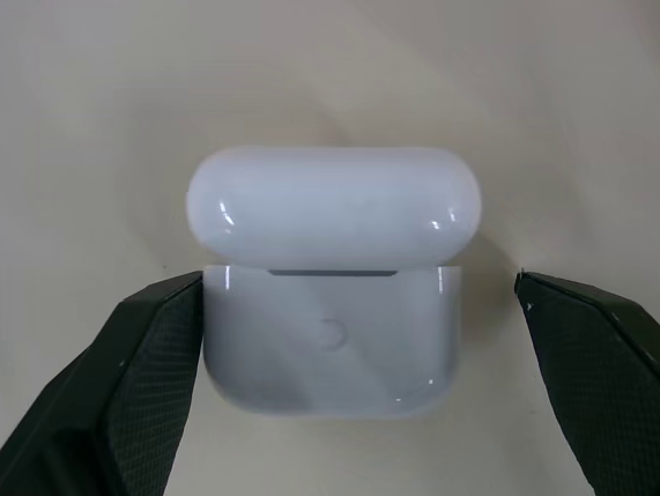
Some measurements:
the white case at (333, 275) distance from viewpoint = 0.083 metres
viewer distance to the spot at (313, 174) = 0.075 metres
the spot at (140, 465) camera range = 0.064 metres
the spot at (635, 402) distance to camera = 0.064 metres
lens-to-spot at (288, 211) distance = 0.076 metres
